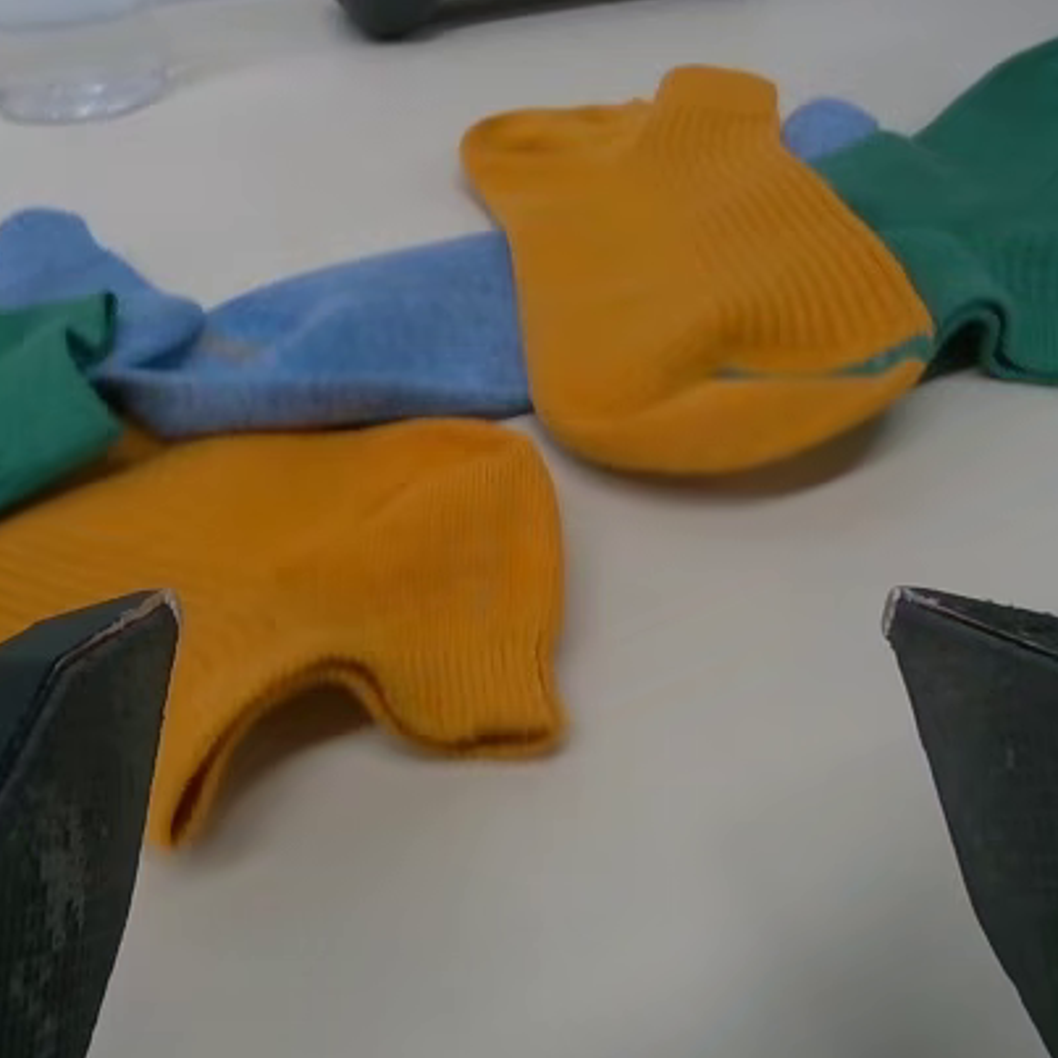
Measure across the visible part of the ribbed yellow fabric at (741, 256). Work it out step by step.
Physical size ≈ 7.8 cm
Edges: (524, 321), (859, 222)
Size in the image = √((859 − 524)² + (321 − 222)²) = 349 px
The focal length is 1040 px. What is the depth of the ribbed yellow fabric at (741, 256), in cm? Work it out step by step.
Depth = focal length × physical size / size in the image = 1040 × 7.8 / 349 = 23.2 cm
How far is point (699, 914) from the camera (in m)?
0.125
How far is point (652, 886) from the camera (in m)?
0.130
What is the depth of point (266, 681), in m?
0.133
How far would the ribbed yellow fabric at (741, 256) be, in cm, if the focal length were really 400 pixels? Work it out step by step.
Depth = focal length × physical size / size in the image = 400 × 7.8 / 349 = 8.9 cm
